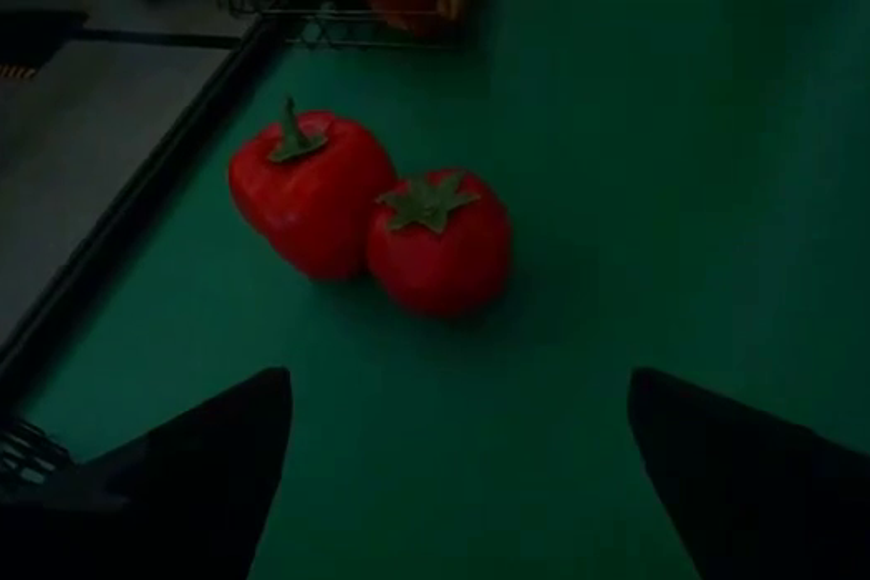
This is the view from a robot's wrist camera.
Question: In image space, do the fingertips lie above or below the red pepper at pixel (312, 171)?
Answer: below

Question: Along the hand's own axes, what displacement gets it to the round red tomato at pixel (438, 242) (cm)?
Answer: left by 0.2 cm; up by 0.4 cm; forward by 11.7 cm

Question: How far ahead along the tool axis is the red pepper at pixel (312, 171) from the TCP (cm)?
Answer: 14.7 cm

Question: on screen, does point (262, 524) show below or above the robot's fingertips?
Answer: below

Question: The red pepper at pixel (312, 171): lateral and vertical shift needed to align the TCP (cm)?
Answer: left by 5.8 cm; up by 2.9 cm

